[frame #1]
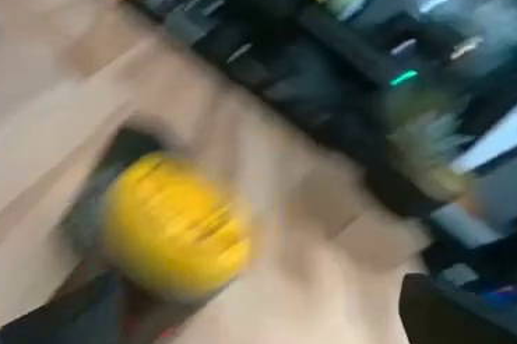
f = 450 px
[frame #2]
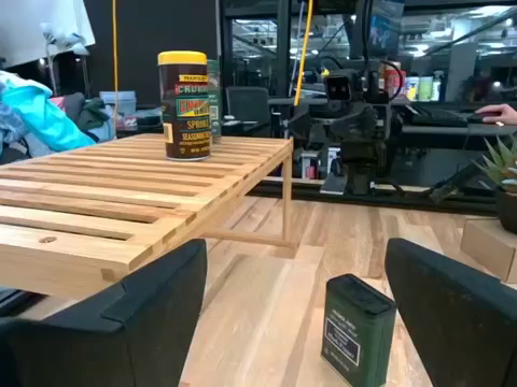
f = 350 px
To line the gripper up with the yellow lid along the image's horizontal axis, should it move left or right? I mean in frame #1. left
